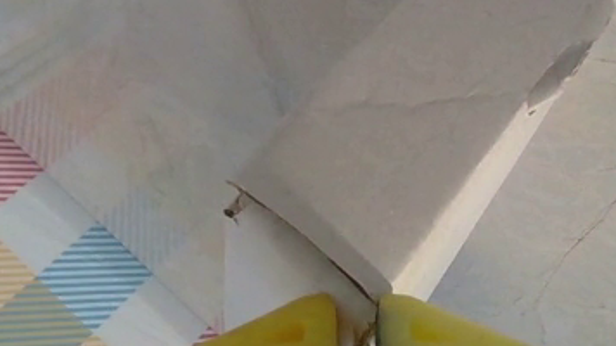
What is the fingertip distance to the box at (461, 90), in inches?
approximately 1.6 inches
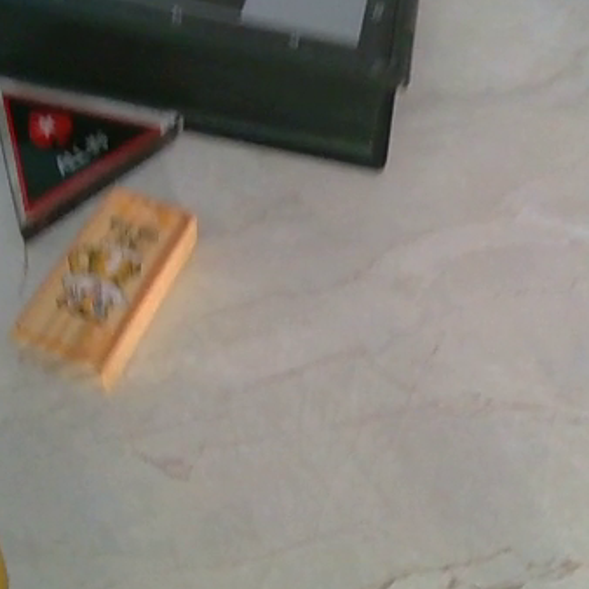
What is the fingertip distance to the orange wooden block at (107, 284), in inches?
approximately 5.1 inches
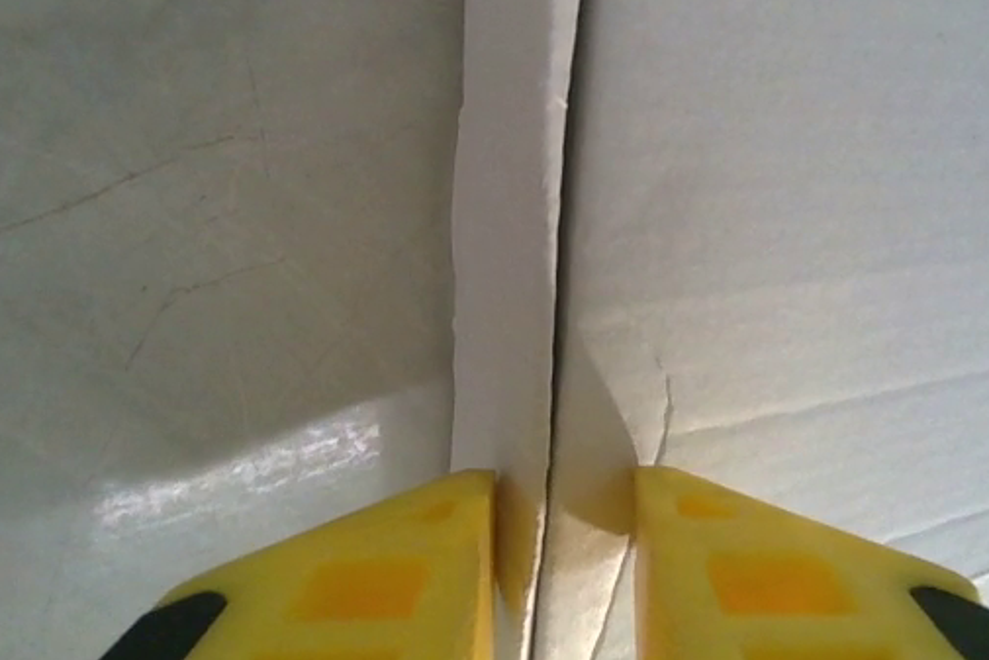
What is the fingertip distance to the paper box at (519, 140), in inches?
approximately 1.8 inches
